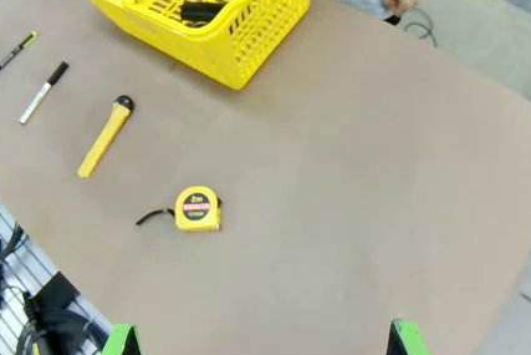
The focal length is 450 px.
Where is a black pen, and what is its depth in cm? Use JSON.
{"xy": [29, 40], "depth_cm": 80.8}
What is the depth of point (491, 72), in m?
1.569
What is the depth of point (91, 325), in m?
0.724
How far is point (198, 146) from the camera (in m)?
0.643
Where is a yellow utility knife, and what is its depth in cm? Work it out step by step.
Location: (123, 106)
Edge pixels: (85, 177), (128, 96)
Span in the image = √((128 - 85)² + (177 - 96)²) = 92 px
True span ≈ 14.3 cm
Distance from the camera = focal length · true span / span in the image = 450 · 14.3 / 92 = 69.9 cm
